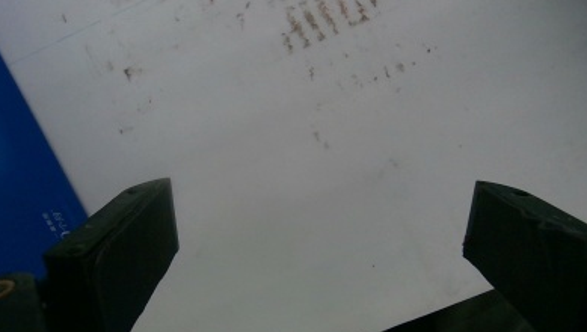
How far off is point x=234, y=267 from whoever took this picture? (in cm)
25.2
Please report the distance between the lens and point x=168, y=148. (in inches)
9.5
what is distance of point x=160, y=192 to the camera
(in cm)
8.7
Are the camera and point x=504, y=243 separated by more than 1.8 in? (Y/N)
Y.
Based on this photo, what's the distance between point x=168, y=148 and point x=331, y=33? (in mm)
144
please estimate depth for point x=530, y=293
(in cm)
7.2
